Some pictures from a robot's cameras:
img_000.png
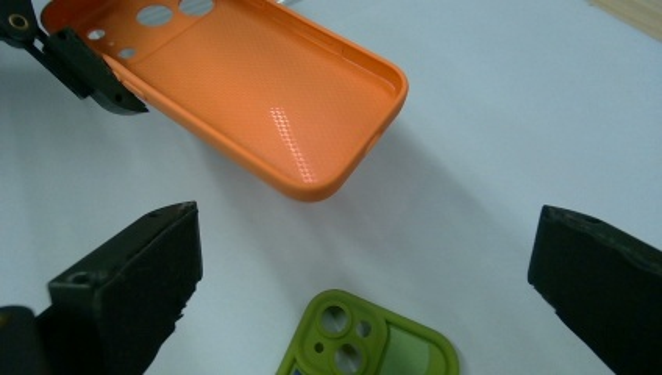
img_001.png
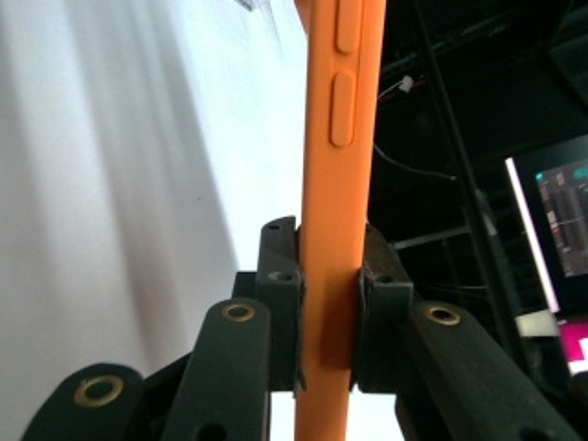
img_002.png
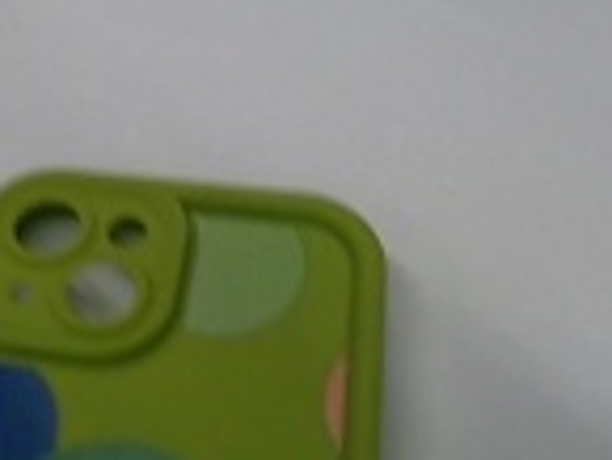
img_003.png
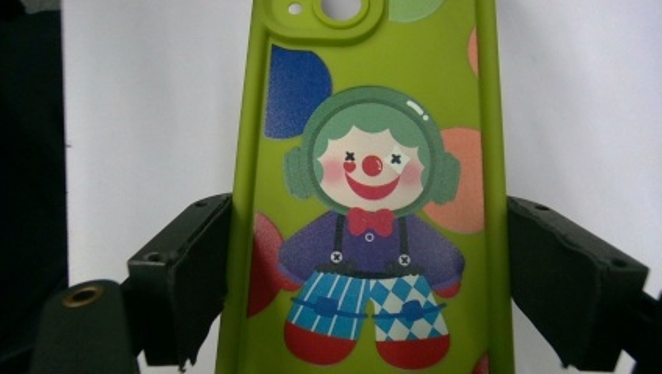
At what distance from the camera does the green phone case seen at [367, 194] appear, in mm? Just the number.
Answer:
84
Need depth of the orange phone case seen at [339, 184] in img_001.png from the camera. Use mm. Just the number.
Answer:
78
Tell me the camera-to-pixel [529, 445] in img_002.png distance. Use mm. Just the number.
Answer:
157
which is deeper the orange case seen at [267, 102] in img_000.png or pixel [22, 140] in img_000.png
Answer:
pixel [22, 140] in img_000.png
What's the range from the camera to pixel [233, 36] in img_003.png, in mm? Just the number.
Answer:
193
